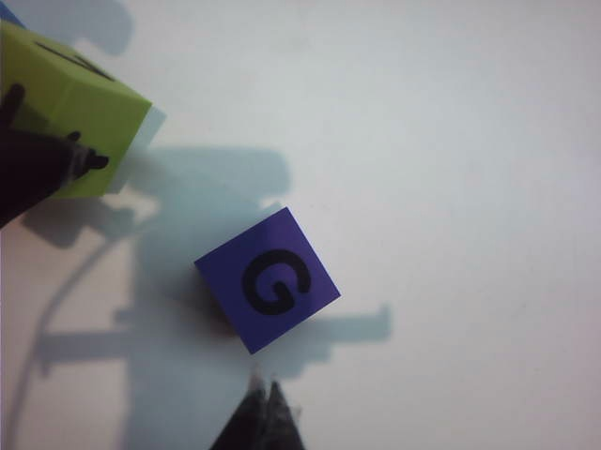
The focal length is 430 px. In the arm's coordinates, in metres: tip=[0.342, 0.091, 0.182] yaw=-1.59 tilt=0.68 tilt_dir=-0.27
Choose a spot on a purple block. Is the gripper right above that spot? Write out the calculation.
Purple block: pixel (268, 280)
Going straight down, the gripper lands at: (245, 327)
Offset right in the image ≈ 0.010 m
Offset up in the image ≈ 0.021 m
Image right, in the arm's axes = (cos(yaw), sin(yaw)) = (cos(-1.59), sin(-1.59)) = (-0.019, -1.000)
Image up, in the arm's axes = (-sin(yaw), cos(yaw)) = (1.000, -0.019)
Move = offset right * image right + offset up * image up = 0.010 * (-0.019, -1.000) + 0.021 * (1.000, -0.019) = (0.021, -0.010) m
New position = tip + move = (0.342, 0.091) + (0.021, -0.010) = (0.363, 0.081) m
Distance to move = sqrt(0.021^2 + (-0.010)^2) = 0.023 m
Lined up (within 0.02 m)? 0.023 >= 0.02, so no
